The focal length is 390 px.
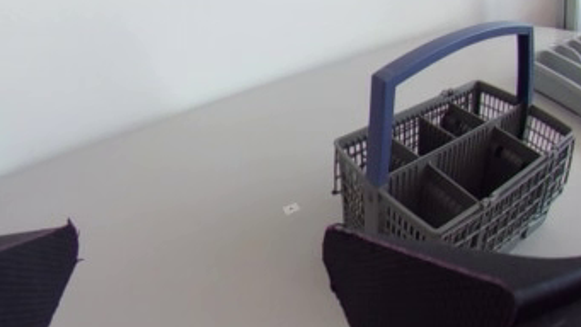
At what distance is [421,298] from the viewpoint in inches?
2.72

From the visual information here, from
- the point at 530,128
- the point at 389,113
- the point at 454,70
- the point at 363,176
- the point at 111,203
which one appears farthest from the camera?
the point at 454,70

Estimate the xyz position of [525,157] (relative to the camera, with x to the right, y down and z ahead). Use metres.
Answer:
(0.227, -0.001, 0.320)

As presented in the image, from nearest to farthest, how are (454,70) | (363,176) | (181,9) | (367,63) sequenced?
(363,176) → (181,9) → (454,70) → (367,63)

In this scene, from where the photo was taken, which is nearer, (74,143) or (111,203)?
(111,203)

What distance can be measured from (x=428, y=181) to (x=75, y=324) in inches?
15.14

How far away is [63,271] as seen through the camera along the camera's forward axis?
0.276 feet

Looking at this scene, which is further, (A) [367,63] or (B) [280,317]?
(A) [367,63]

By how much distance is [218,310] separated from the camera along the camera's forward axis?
1.179 feet

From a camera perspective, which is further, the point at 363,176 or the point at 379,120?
the point at 363,176

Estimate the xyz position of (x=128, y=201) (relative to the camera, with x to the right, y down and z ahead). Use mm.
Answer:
(-233, 59, 526)

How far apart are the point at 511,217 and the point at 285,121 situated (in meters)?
0.420

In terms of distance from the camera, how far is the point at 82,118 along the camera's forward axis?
67.7 cm

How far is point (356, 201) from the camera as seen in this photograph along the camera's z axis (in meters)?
0.345

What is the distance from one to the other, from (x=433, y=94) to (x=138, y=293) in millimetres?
567

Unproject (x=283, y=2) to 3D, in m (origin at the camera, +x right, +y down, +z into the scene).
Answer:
(-0.003, -0.325, 0.741)

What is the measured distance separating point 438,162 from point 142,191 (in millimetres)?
412

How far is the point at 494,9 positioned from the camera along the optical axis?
101.3 cm

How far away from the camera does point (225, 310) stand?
0.359 m

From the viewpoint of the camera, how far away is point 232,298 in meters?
0.371

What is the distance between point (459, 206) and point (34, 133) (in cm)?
73.8

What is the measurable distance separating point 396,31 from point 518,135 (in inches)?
23.81

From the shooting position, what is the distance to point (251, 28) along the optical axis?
739 mm
